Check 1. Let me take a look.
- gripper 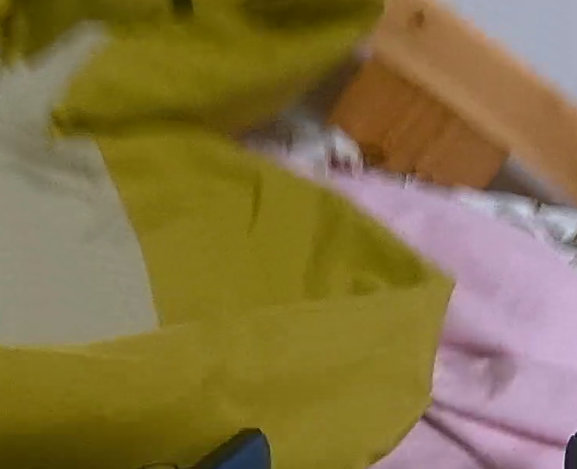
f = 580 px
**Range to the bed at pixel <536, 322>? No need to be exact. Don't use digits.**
twenty-one centimetres

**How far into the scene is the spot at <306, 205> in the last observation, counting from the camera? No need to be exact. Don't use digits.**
twenty-four centimetres

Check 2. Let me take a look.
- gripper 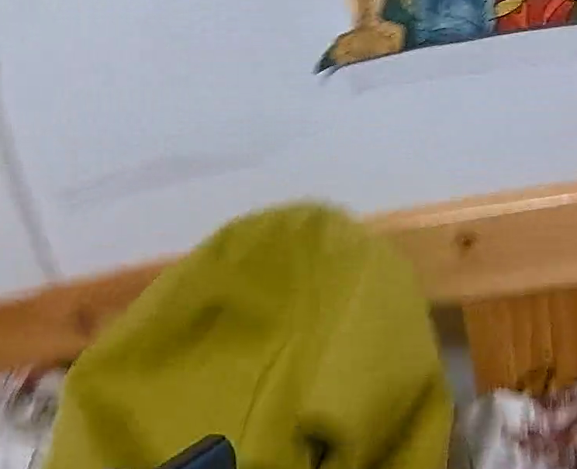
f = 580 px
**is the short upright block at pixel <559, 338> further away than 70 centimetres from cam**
no

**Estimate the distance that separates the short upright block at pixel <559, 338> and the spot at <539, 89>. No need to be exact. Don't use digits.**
sixteen centimetres

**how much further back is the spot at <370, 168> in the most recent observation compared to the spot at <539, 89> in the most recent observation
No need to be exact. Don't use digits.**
five centimetres

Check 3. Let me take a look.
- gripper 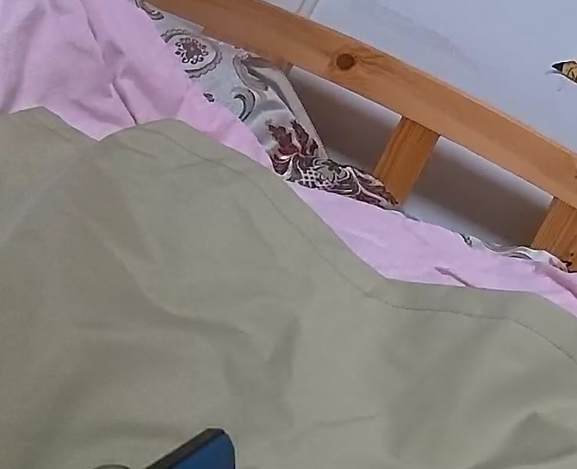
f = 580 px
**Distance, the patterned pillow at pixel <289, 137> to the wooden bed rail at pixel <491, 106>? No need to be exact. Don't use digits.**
twenty-one centimetres

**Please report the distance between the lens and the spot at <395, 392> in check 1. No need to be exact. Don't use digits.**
eighteen centimetres

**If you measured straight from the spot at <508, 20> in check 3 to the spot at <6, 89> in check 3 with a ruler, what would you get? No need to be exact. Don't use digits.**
fifty-four centimetres

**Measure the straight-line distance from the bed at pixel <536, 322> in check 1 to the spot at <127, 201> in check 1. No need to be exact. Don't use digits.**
seventeen centimetres

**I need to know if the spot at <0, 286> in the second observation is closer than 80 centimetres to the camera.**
yes

